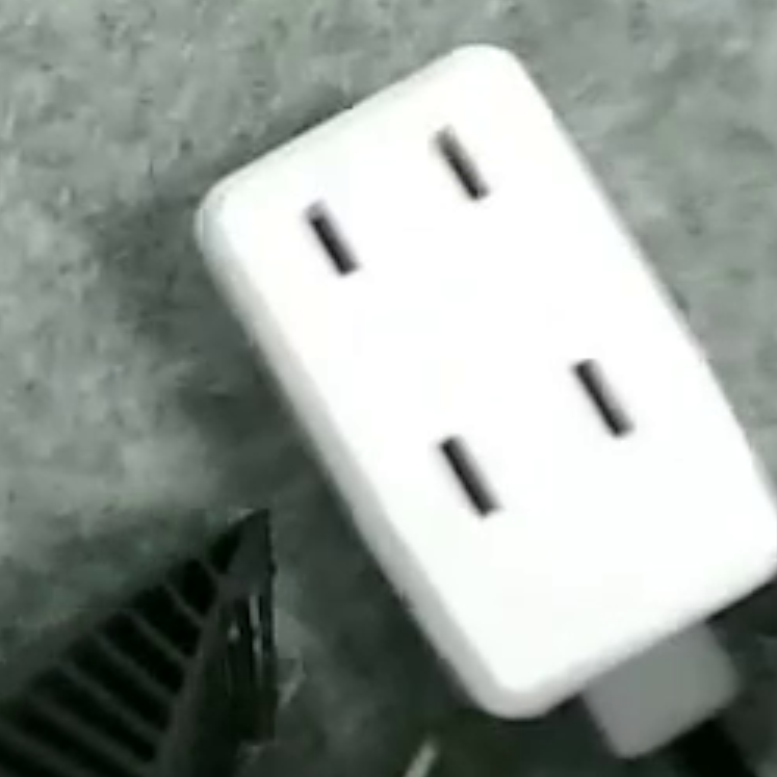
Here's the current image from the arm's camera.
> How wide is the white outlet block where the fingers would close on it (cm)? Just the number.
3
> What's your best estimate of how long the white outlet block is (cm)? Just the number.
6
